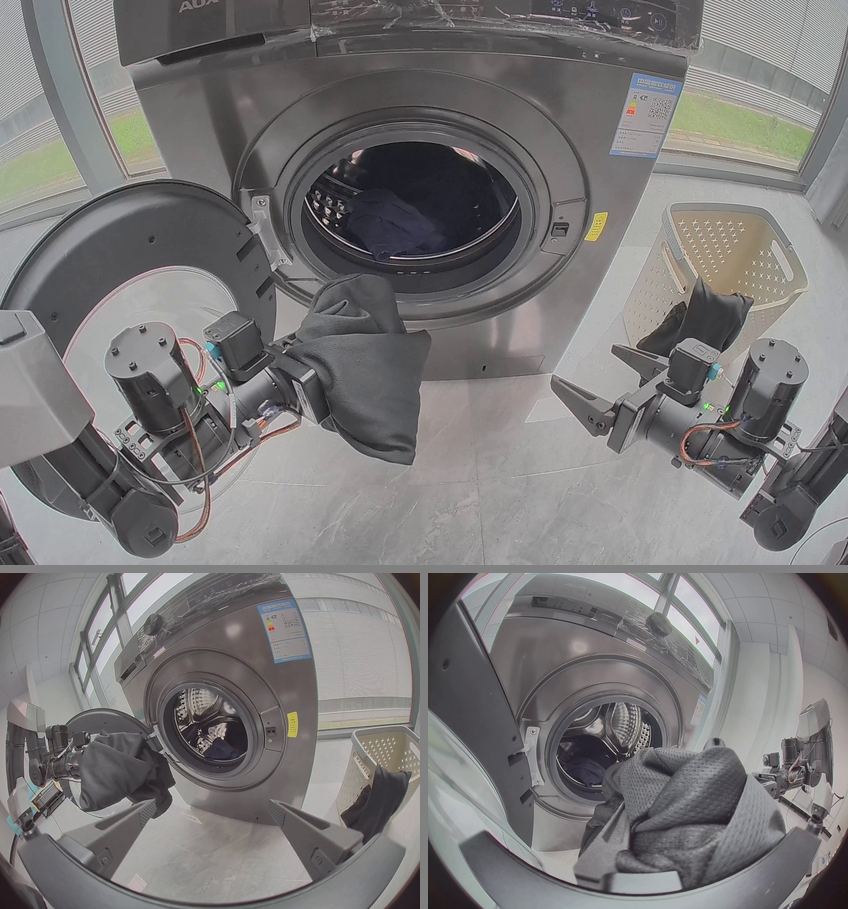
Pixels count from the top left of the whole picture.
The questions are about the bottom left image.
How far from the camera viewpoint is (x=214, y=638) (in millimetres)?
190

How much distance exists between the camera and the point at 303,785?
0.271 meters

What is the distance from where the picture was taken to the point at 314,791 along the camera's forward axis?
48.4 centimetres

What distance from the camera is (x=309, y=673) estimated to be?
154 mm

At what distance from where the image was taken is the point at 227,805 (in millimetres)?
480

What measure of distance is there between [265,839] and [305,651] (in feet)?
2.047

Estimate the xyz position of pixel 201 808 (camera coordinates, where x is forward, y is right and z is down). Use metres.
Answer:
(0.622, -0.048, 0.376)

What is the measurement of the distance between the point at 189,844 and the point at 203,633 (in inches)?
30.34

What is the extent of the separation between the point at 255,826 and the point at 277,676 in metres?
0.588

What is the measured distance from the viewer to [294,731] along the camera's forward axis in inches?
8.57

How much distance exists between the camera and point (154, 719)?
412 mm

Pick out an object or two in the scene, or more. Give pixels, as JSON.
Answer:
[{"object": "basket", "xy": [391, 747]}]

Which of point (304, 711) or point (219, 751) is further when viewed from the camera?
point (219, 751)

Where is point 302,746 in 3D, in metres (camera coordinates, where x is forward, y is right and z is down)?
(0.225, 0.201, 0.013)

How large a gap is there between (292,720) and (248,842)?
516 mm

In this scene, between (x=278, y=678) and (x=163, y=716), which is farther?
(x=163, y=716)

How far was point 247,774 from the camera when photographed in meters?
0.345

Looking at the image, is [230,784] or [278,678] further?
[230,784]
